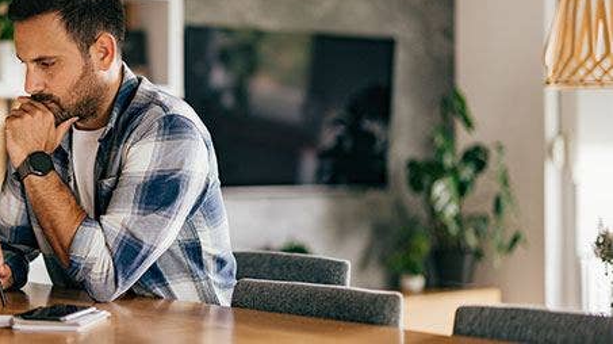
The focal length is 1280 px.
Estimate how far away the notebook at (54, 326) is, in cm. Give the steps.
Edge pixels: (11, 328), (108, 318)
Physical size across the view ≈ 14.9 cm
Apparent size = √((108 − 11)² + (328 − 318)²) = 98 px
Distance from the camera = focal length × physical size ÷ apparent size = 1280 × 14.9 ÷ 98 = 194.6 cm
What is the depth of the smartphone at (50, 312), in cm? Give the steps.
Edge pixels: (18, 313), (90, 313)
Physical size across the view ≈ 11.4 cm
Apparent size = 90 − 18 = 72 px
Distance from the camera = focal length × physical size ÷ apparent size = 1280 × 11.4 ÷ 72 = 202.7 cm
